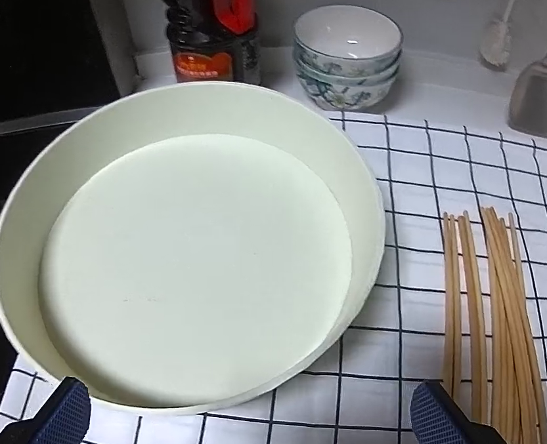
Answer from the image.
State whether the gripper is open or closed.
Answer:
Open
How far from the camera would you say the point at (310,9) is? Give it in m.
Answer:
0.443 m
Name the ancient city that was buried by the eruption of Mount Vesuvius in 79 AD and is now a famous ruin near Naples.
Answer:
Pompeii
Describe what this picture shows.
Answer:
A large, empty, pale green round tray sits on a white cloth with dark grid lines, with wooden chopsticks to its right, and stacked patterned bowls and dark bottles behind it.
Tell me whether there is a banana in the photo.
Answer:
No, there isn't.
